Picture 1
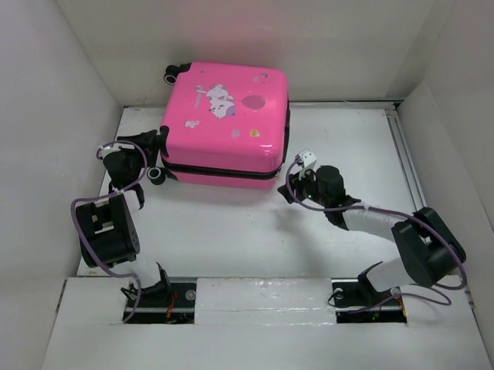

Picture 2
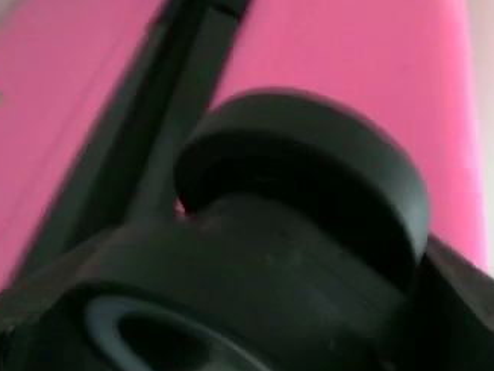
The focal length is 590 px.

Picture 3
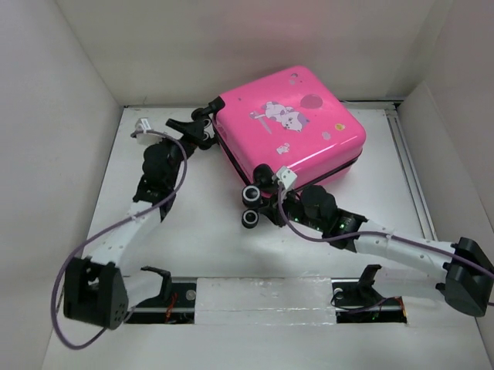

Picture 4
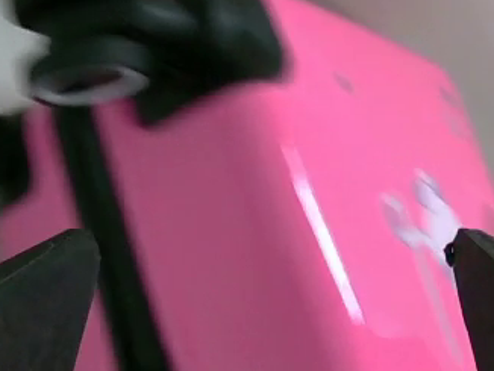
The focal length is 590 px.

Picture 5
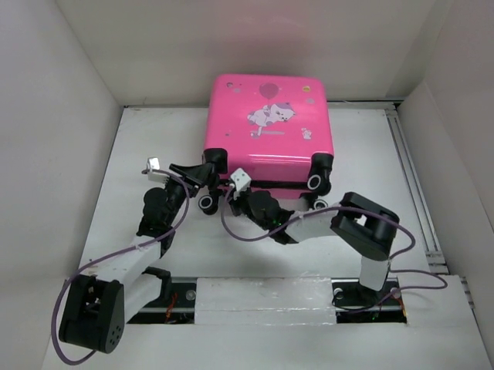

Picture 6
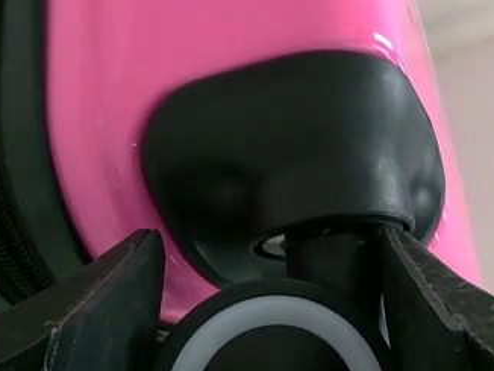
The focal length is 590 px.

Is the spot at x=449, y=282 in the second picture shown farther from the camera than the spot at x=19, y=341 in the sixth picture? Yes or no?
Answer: Yes
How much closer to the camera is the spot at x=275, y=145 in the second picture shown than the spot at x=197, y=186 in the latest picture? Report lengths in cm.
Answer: 5.4 cm
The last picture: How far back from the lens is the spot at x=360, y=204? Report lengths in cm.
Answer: About 14.2 cm
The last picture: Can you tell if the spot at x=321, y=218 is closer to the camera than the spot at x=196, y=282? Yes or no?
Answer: Yes
